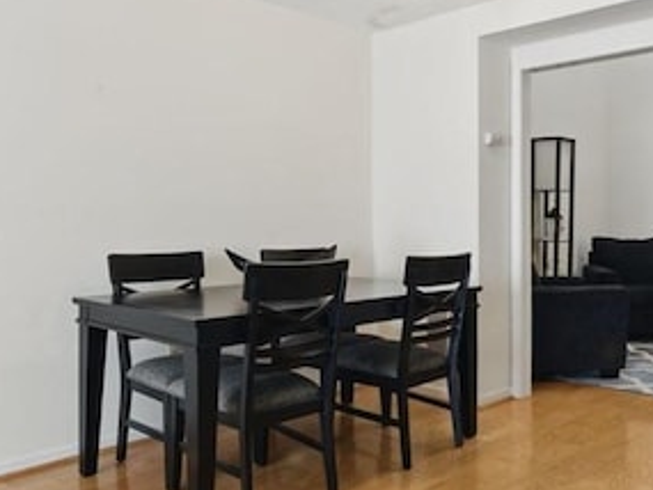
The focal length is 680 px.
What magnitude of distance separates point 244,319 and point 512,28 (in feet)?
7.35

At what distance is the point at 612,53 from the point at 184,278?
8.22 feet

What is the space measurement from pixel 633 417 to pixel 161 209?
2.67 m

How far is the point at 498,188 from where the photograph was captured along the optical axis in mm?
3920

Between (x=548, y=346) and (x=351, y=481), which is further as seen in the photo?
(x=548, y=346)

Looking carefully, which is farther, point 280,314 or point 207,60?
point 207,60

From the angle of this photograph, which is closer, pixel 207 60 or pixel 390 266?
pixel 207 60

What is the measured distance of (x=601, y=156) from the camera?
269 inches

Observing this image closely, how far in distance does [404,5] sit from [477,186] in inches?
44.3

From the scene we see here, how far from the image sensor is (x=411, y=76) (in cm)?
416

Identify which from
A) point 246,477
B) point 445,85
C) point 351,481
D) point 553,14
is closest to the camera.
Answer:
point 246,477

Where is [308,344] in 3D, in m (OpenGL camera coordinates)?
(-0.06, -0.38, -2.61)

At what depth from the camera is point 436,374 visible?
120 inches

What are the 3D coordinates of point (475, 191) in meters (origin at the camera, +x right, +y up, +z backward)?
(0.87, 0.31, -3.81)

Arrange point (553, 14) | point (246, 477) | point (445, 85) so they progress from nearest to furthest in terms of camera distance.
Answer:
point (246, 477), point (553, 14), point (445, 85)

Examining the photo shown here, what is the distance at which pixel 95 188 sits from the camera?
10.7ft

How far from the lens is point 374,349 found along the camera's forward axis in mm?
3120

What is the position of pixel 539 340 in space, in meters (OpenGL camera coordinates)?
(1.40, -0.62, -4.29)

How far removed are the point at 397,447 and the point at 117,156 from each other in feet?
6.22

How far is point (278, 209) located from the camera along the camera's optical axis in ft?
12.9

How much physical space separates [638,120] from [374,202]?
12.5ft

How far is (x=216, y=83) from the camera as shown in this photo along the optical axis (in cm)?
364

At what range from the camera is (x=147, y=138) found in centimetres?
340
